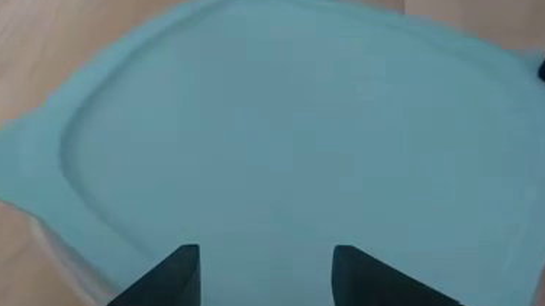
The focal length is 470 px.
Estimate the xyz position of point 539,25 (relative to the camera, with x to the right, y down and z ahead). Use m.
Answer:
(0.195, -0.093, 0.371)

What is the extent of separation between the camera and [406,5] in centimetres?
36.3

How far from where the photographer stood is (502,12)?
0.374 meters

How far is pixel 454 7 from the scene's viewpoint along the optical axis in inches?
14.58

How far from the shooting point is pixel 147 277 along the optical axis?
83mm

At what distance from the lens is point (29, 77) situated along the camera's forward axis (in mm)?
265

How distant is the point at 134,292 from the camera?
0.076m

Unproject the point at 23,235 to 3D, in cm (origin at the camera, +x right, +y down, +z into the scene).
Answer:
(-11.5, 3.8, 20.4)

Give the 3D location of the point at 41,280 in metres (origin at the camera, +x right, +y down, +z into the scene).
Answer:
(-0.101, 0.055, 0.192)

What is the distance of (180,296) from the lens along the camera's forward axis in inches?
3.03

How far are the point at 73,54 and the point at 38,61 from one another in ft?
0.069

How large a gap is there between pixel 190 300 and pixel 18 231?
15.8 centimetres

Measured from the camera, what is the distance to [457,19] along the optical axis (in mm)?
361

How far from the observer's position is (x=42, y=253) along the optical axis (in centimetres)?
20.0
